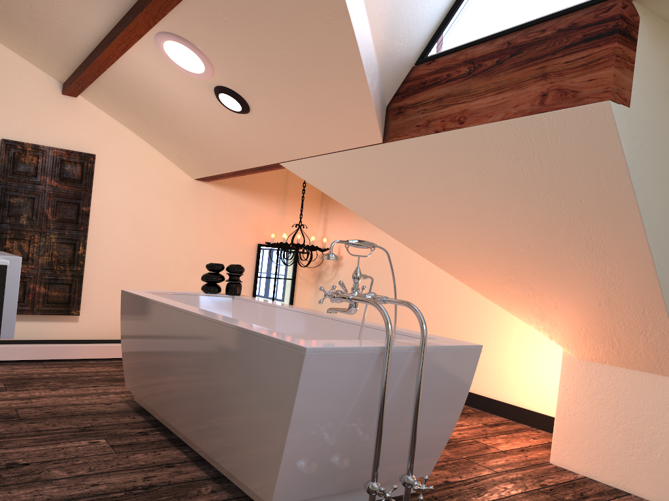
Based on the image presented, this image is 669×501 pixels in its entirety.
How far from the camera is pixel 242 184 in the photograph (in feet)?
17.6

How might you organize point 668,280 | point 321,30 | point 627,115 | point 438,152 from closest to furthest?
point 627,115, point 668,280, point 321,30, point 438,152

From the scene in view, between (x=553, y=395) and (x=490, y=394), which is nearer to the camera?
(x=553, y=395)

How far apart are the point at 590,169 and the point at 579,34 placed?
491 millimetres

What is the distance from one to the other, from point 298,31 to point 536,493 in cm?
226

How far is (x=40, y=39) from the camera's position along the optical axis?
385cm

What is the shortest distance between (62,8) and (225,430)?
104 inches

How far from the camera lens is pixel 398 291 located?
478cm

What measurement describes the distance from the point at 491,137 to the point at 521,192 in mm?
272

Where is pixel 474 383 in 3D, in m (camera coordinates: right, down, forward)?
(0.99, 0.78, 4.07)

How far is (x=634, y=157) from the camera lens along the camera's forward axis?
6.84ft

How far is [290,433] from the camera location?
1.83 meters

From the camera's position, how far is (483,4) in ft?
8.42

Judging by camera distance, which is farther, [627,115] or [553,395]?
[553,395]

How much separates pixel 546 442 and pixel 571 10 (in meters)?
2.30

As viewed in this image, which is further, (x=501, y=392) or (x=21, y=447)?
(x=501, y=392)

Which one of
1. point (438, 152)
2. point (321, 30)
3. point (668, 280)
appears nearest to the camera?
point (668, 280)

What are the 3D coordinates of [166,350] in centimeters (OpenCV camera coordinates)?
(-80, 37, 276)

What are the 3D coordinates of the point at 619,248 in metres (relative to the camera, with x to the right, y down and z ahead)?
(1.13, -0.10, 2.29)

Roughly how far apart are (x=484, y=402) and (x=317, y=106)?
2297mm

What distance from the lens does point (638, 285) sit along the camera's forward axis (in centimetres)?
233

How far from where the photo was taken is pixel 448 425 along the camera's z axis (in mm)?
2265

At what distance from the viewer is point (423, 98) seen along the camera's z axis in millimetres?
2762
